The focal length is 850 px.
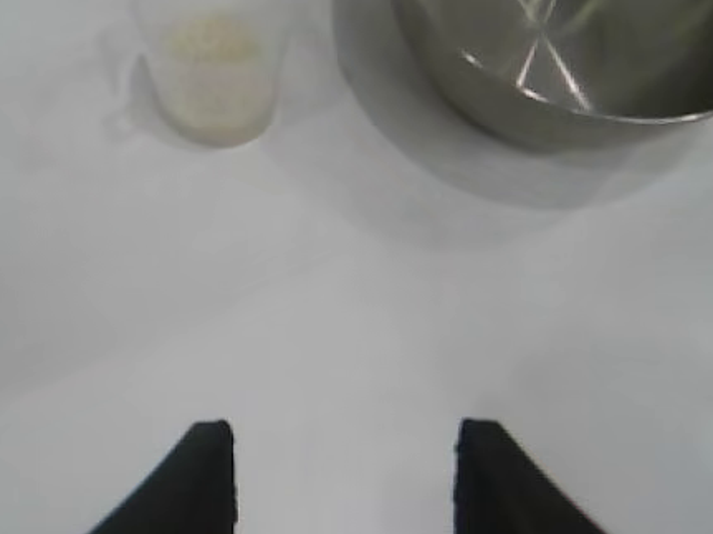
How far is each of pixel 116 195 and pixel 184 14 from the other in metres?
0.093

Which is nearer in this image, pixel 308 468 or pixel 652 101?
pixel 308 468

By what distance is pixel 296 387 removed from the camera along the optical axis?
14.68 inches

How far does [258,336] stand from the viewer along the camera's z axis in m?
0.379

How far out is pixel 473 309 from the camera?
0.398 metres

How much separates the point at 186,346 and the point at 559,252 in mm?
189

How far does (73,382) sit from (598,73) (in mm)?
309

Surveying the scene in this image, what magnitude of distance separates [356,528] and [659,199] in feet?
0.757

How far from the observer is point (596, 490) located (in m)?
0.376

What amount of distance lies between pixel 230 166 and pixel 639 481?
24.4 centimetres

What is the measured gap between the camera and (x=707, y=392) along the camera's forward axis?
0.401 m

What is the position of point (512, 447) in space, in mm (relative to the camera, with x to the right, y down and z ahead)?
(20, 23, 104)

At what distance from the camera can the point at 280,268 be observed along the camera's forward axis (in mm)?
391

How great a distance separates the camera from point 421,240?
0.407 m

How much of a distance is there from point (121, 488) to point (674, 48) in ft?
1.158

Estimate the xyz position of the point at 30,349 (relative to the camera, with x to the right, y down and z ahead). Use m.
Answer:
(-0.142, 0.036, 0.362)

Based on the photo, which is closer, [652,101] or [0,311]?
[0,311]

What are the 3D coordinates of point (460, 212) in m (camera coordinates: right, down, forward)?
(0.053, -0.028, 0.415)

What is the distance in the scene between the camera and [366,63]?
0.436m

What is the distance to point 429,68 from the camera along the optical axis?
0.401m
